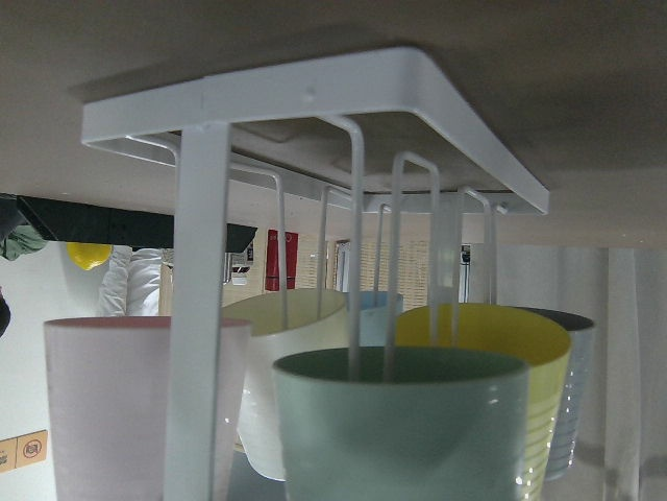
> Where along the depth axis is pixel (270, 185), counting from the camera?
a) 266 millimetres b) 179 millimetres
a)
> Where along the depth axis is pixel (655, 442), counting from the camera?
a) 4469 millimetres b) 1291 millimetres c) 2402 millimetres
b)
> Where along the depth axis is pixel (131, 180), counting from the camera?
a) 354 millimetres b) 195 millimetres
a)
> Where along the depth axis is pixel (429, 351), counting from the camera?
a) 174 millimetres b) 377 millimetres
a)
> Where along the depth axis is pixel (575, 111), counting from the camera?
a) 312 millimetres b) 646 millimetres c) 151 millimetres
c)
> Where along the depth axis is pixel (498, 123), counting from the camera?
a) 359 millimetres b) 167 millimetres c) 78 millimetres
b)
